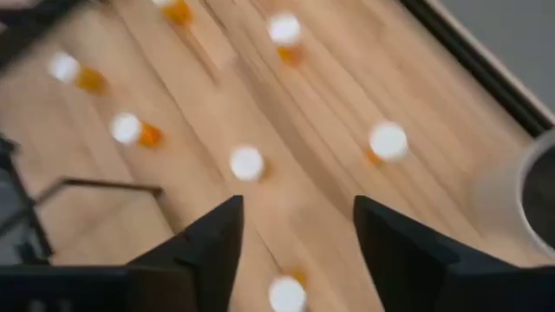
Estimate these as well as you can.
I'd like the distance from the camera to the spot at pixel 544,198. 11.8 in
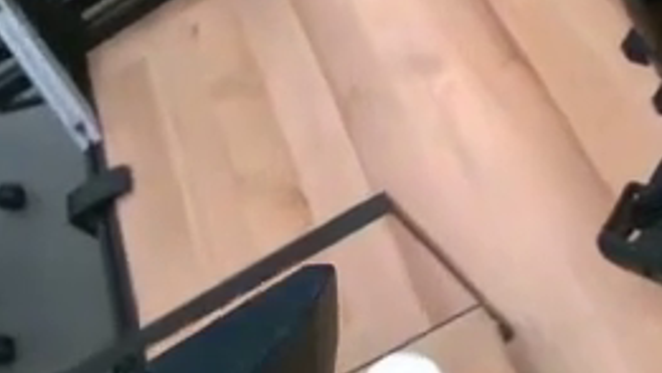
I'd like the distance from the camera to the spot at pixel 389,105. 23.7 in
